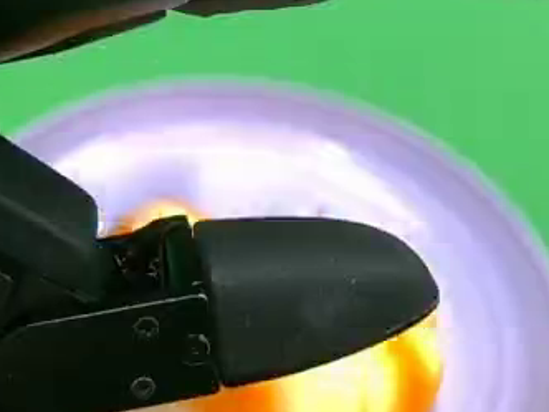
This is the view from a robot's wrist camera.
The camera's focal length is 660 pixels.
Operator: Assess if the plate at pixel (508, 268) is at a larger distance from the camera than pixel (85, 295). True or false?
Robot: true
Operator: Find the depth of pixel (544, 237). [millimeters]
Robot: Looks like 278 millimeters.
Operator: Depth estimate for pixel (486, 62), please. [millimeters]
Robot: Approximately 409 millimeters.
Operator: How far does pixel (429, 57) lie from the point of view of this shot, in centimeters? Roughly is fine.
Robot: About 40 centimeters from the camera.
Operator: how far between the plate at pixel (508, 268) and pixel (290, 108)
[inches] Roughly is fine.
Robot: roughly 4 inches
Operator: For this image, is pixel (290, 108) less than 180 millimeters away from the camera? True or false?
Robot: false
